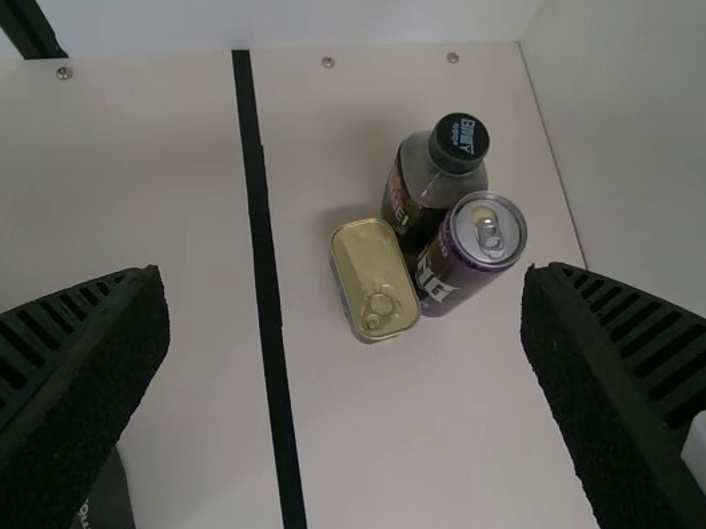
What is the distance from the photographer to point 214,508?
41.3 cm

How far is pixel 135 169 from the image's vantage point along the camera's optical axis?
1.610 feet

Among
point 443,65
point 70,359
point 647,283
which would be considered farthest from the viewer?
point 443,65

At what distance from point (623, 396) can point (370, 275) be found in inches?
14.35

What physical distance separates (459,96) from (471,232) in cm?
27.1

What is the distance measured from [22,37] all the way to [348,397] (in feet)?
1.449

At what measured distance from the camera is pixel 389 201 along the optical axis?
433mm

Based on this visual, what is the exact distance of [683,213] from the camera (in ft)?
1.279

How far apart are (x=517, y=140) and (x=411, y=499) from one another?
0.370 meters

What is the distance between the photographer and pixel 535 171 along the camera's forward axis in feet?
1.781

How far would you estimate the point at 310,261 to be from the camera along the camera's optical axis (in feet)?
1.584

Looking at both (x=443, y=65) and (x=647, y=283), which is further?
(x=443, y=65)

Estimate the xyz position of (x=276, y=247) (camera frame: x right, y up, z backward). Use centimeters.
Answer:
(-6.9, 1.6, -48.3)

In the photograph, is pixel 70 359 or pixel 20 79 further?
pixel 20 79

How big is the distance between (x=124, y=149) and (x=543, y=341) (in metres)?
0.484

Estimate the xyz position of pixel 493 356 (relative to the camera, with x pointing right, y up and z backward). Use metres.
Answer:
(0.128, -0.084, -0.476)

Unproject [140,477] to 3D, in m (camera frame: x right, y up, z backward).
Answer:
(-0.162, -0.163, -0.415)

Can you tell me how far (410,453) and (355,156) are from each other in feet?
0.924

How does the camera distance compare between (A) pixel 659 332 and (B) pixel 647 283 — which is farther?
(B) pixel 647 283

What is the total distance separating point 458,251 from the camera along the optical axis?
343 mm

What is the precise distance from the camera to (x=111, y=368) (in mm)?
89

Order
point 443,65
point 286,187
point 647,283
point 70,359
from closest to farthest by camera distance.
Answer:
point 70,359 → point 647,283 → point 286,187 → point 443,65

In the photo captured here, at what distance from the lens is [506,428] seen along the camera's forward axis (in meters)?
0.457
